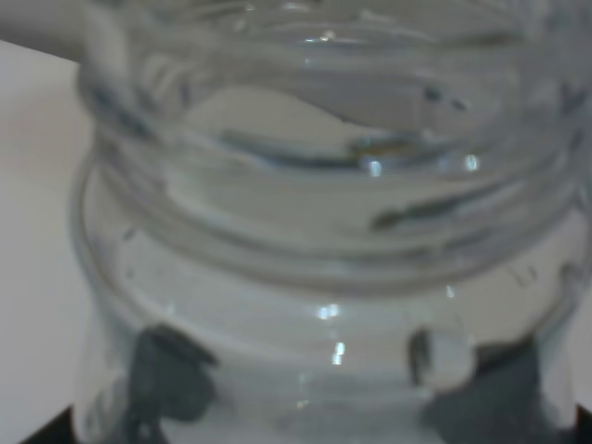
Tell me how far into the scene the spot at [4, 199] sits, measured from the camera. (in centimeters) It's about 28.1 cm away.
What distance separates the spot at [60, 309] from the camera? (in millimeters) It's roughly 239 mm from the lens.
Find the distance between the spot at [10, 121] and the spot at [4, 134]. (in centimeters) Somewhere around 1.3 cm.
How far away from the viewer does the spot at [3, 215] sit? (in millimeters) It's 273 mm away.
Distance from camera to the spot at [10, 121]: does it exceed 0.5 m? no
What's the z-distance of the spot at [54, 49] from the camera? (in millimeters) 393 mm from the camera.
